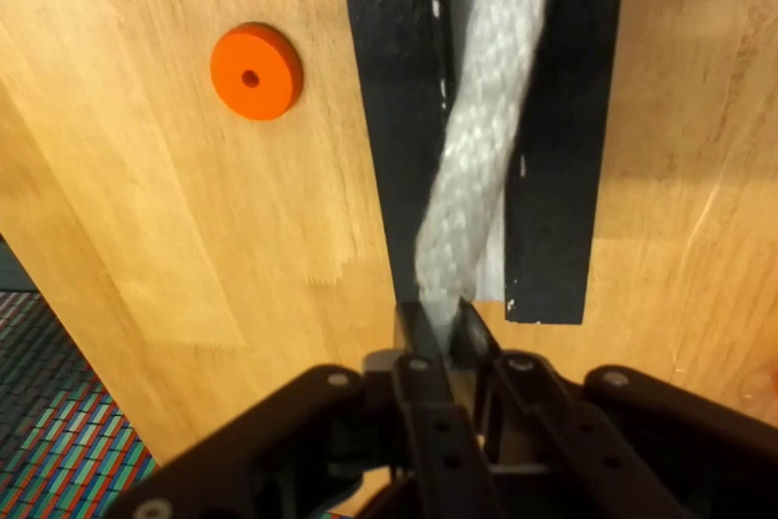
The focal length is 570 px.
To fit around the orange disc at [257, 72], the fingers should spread 0.036m.
